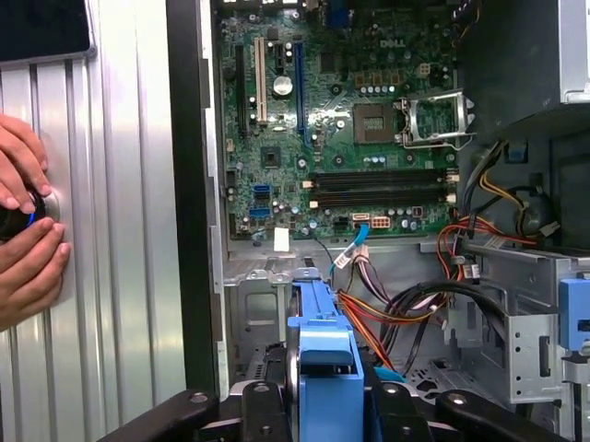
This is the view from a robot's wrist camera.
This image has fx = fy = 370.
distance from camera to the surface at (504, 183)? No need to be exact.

The depth is 0.40 m.

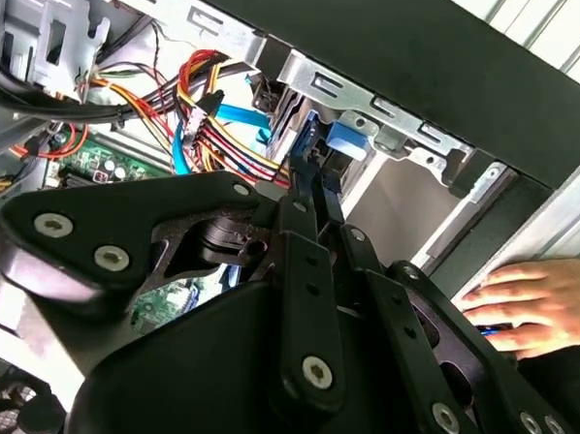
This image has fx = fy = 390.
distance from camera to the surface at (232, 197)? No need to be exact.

The depth is 0.10 m.

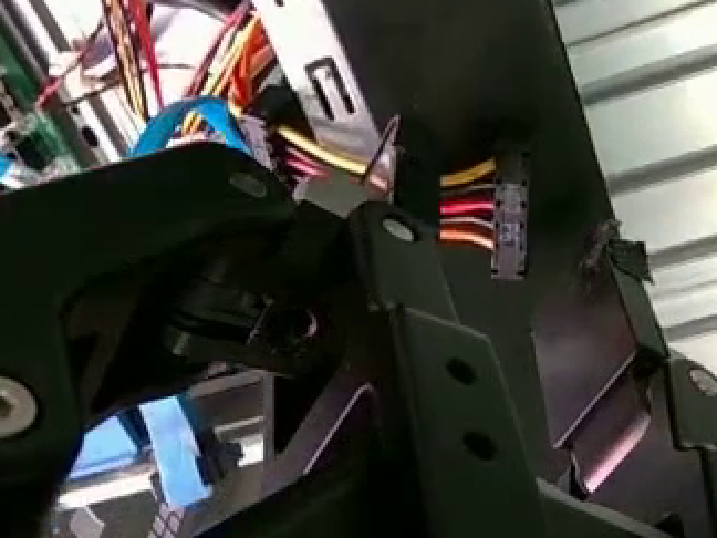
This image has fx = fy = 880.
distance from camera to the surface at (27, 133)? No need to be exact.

The depth is 0.35 m.

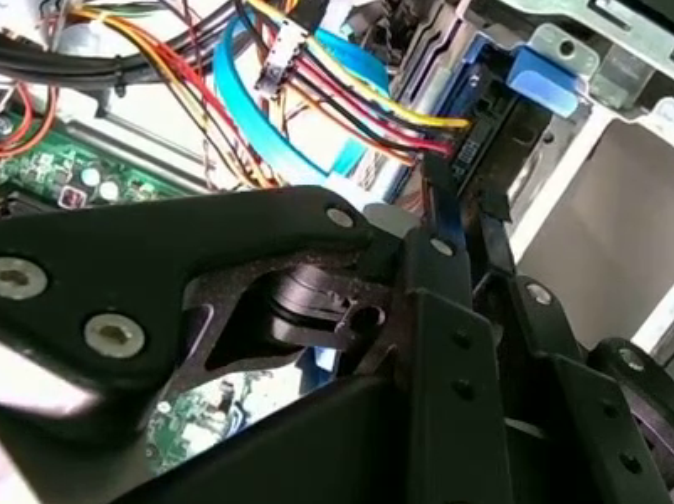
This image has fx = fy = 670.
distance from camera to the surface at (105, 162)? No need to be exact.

The depth is 0.32 m.

